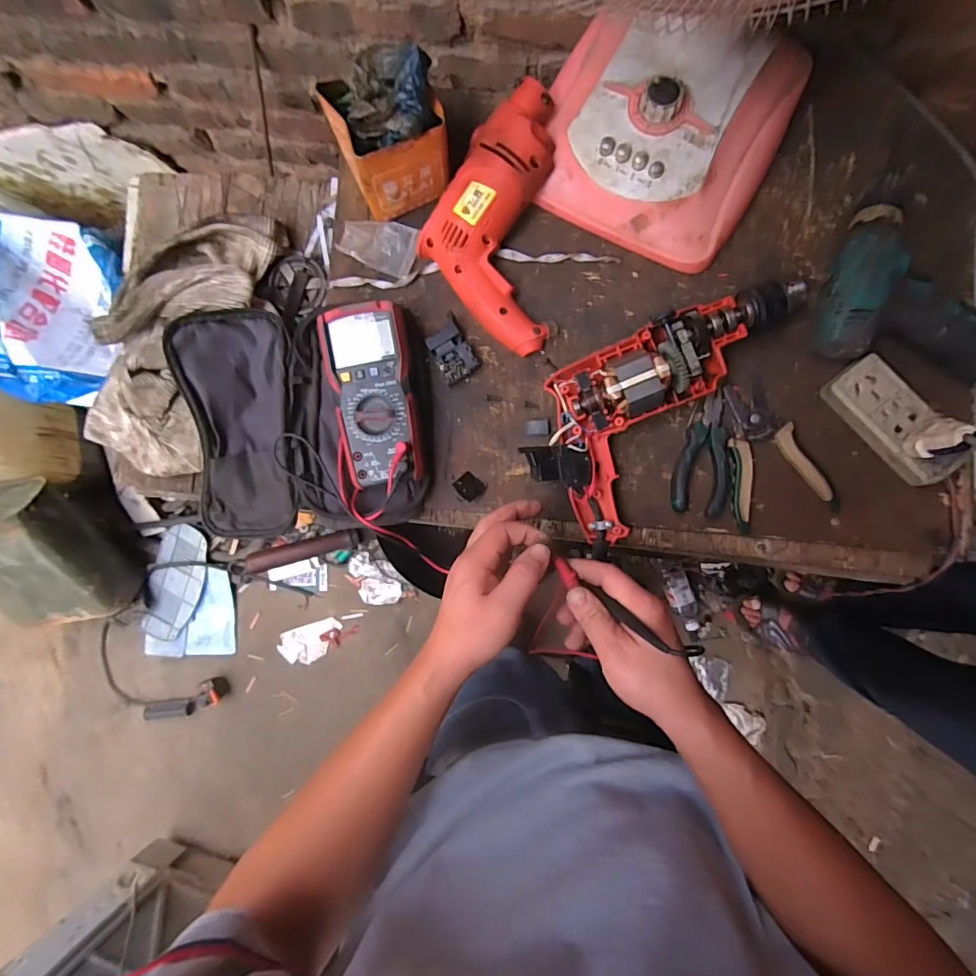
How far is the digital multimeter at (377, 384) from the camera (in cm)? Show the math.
Opposite edges: (359, 303), (390, 491)
True span across the line of sight ≈ 20.0 cm
Span in the image = √((390 − 359)² + (491 − 303)²) = 191 px
Focal length ≈ 510 px
Depth = focal length × true span / span in the image = 510 × 20.0 / 191 = 53.4 cm
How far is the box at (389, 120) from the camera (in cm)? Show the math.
Opposite edges: (360, 51), (430, 203)
True span across the line of sight ≈ 17.1 cm
Span in the image = √((430 − 360)² + (203 − 51)²) = 167 px
Depth = focal length × true span / span in the image = 510 × 17.1 / 167 = 52.2 cm
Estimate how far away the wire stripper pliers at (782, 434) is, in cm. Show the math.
Opposite edges: (726, 385), (834, 512)
True span across the line of sight ≈ 16.9 cm
Span in the image = √((834 − 726)² + (512 − 385)²) = 167 px
Depth = focal length × true span / span in the image = 510 × 16.9 / 167 = 51.6 cm
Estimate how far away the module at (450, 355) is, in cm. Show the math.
Opposite edges: (439, 330), (468, 379)
True span across the line of sight ≈ 6.2 cm
Span in the image = √((468 − 439)² + (379 − 330)²) = 57 px
Depth = focal length × true span / span in the image = 510 × 6.2 / 57 = 55.5 cm
